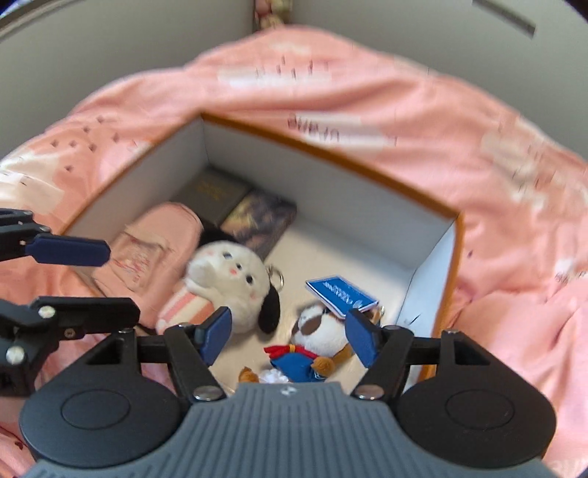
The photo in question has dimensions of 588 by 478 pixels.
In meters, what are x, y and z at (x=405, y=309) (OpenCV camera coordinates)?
(0.120, 0.063, 0.262)

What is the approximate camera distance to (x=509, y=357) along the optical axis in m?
0.148

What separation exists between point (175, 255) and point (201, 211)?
0.254 ft

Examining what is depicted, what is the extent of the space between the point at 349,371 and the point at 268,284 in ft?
0.373

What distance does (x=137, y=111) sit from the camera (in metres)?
0.405

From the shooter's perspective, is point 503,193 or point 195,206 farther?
point 503,193

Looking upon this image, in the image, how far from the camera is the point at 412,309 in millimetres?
238

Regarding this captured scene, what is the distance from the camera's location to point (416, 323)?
0.675ft

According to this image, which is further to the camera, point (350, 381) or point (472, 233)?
point (472, 233)

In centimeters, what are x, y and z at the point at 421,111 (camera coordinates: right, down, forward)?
(21.4, -21.9, 36.8)

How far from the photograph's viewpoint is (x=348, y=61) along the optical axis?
61.0 centimetres

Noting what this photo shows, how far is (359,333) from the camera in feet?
0.345

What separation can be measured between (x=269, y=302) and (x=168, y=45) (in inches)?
64.64

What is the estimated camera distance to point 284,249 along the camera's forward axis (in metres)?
0.309

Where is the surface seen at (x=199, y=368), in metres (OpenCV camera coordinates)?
(-0.025, 0.033, 0.068)

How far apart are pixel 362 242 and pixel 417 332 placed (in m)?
0.137

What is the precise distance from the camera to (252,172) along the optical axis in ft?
1.032

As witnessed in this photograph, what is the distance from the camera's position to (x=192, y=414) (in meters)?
0.048

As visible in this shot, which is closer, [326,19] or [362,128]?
[362,128]

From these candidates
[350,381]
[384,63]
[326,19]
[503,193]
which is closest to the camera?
[350,381]

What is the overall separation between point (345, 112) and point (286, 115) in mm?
96

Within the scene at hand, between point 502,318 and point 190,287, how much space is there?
281mm

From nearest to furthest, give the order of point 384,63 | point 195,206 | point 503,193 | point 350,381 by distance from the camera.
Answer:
point 350,381 < point 195,206 < point 503,193 < point 384,63
